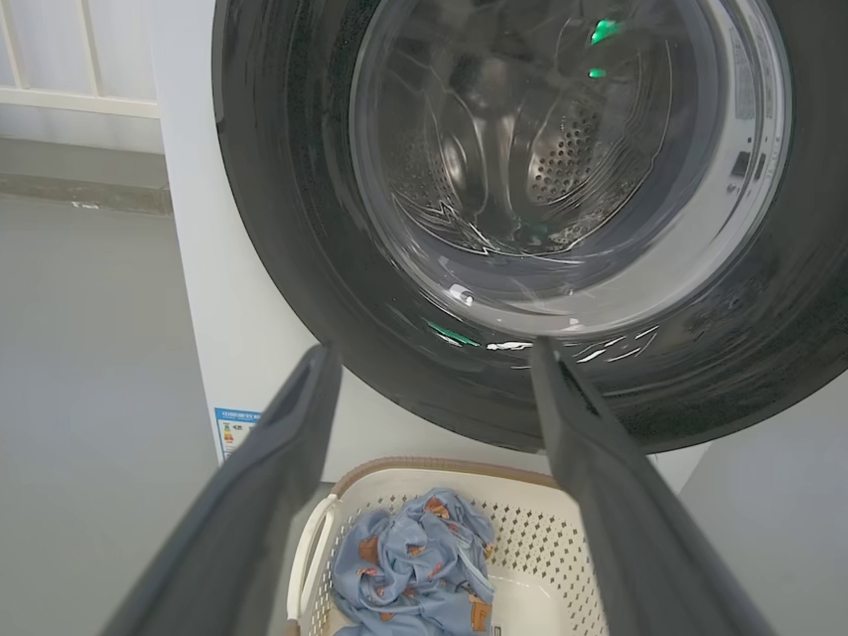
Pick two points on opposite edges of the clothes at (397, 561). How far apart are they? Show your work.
True size ≈ 13.9 cm
Edge pixels: (333, 561), (486, 561)
Size in pixels = 486 - 333 = 153 px
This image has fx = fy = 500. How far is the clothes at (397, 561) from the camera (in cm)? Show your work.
Distance from the camera = focal length * true size / size in pixels = 500 * 13.9 / 153 = 45.4 cm
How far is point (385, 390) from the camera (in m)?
0.426
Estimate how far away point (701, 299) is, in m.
0.389
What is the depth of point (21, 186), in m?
1.102
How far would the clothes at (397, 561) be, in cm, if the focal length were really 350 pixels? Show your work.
Distance from the camera = focal length * true size / size in pixels = 350 * 13.9 / 153 = 31.8 cm
